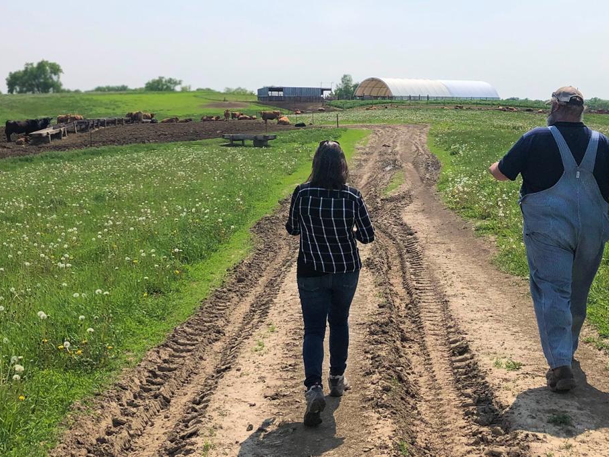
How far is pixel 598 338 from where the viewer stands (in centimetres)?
630

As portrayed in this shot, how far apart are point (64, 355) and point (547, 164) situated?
507 cm

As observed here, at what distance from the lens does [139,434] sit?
5013mm

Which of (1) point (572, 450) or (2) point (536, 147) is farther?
(2) point (536, 147)

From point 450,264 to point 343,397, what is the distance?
4.93 metres

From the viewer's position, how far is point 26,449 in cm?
446

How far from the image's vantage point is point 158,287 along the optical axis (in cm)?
860

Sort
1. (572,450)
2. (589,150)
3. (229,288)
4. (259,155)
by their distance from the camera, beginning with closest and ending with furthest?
(572,450), (589,150), (229,288), (259,155)

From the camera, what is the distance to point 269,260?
10.5 meters

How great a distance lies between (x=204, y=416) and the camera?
5110mm

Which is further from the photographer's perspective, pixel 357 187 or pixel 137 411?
pixel 357 187

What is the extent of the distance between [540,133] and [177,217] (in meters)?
9.21

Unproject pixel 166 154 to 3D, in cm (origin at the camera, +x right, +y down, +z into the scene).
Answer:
(-703, -378, 2927)

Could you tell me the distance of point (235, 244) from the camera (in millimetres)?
11642

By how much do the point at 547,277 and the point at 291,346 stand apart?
287 cm

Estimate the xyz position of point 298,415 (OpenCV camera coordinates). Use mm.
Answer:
(-50, 1622, 5004)

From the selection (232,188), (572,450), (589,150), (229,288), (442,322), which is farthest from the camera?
(232,188)

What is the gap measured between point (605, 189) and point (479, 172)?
45.7 feet

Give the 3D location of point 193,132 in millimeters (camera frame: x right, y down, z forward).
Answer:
(-8090, -6986, 41885)

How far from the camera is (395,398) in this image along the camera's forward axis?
16.9 feet

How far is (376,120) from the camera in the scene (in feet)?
164

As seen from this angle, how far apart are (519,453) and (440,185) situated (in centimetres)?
1413

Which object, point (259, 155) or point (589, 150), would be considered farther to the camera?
point (259, 155)
